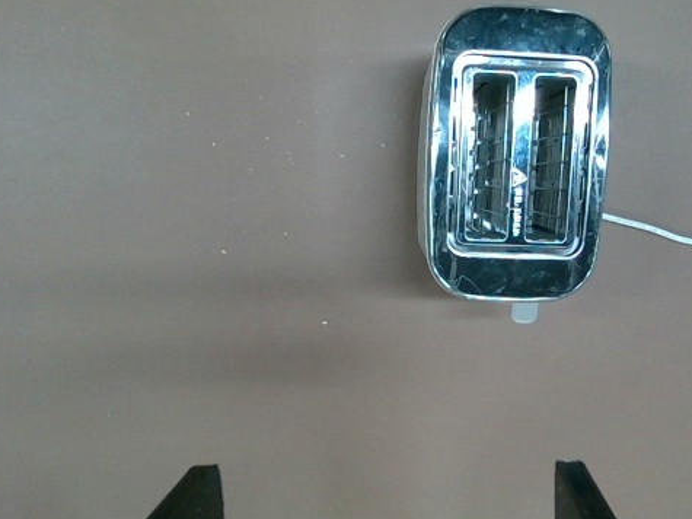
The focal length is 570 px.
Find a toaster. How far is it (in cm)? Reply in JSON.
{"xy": [517, 194], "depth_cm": 48.1}
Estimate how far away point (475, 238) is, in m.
0.486
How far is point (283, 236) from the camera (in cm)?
65.4
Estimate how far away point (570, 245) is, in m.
0.491
